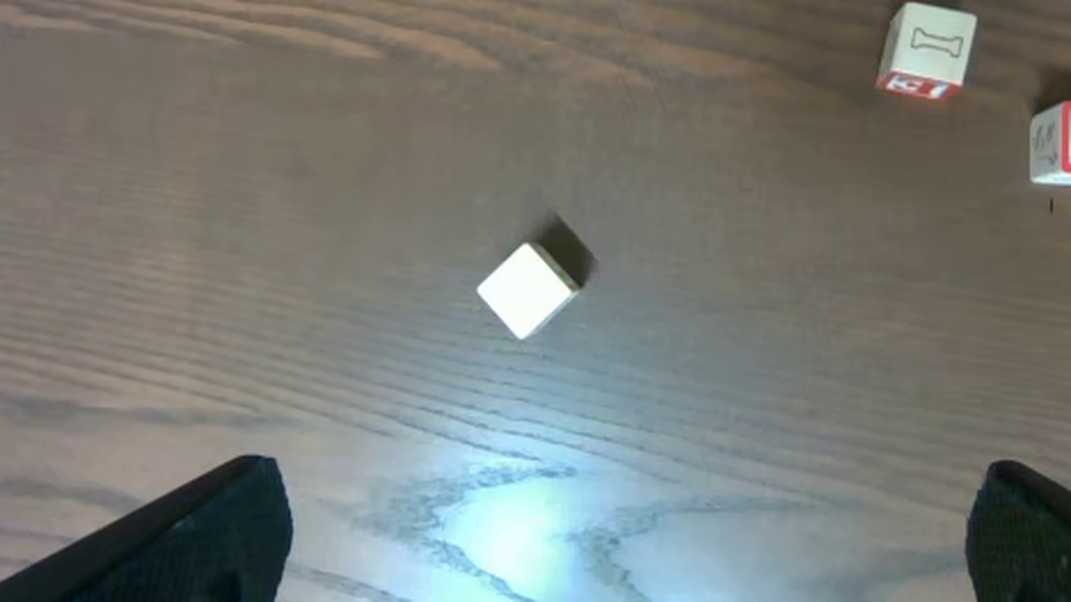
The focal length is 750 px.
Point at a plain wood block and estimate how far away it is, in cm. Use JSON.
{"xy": [527, 289], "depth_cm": 31.8}
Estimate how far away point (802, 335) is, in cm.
33.4
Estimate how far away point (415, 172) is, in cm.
35.7
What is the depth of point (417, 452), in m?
0.351
